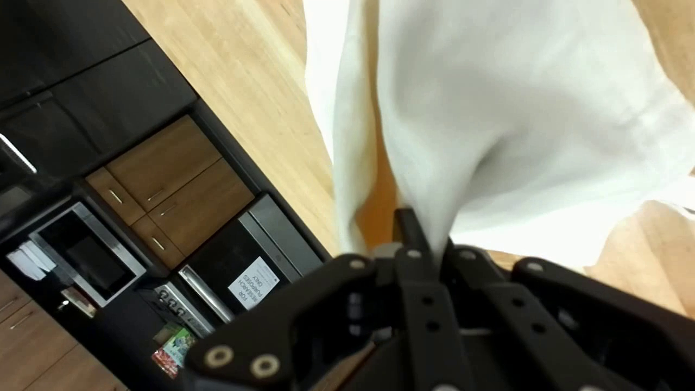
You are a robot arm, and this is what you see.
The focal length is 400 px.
Prompt: How far apart are the spot at pixel (428, 364) and the spot at pixel (193, 202) in real space, point to point? Reply in plain English.
Response: A straight line from the spot at pixel (428, 364) to the spot at pixel (193, 202) would be 2.253 m long.

Prompt: How far apart are the spot at pixel (214, 87) and the spot at pixel (284, 184) in real space, point to point? Reply in plain English.
Response: A straight line from the spot at pixel (214, 87) to the spot at pixel (284, 184) would be 0.145 m long.

Prompt: How far apart are the spot at pixel (42, 204) and the spot at pixel (407, 224) in real space, point to point? Reply in plain English.
Response: A straight line from the spot at pixel (42, 204) to the spot at pixel (407, 224) would be 1.972 m long.

Prompt: Compared to the spot at pixel (395, 364), how much farther from the lens is the spot at pixel (42, 204)? Reply in plain English.
Response: The depth of the spot at pixel (42, 204) minus the depth of the spot at pixel (395, 364) comes out to 1.564 m.

Prompt: depth of the spot at pixel (214, 87) relative to the spot at pixel (428, 364), how much more
Reply in plain English.
Response: Along the viewing axis, the spot at pixel (214, 87) lies beyond the spot at pixel (428, 364) by 0.400 m.

Prompt: Let me know the depth of the spot at pixel (193, 202). Reply in plain English.
Response: The distance between the lens and the spot at pixel (193, 202) is 2.159 m.

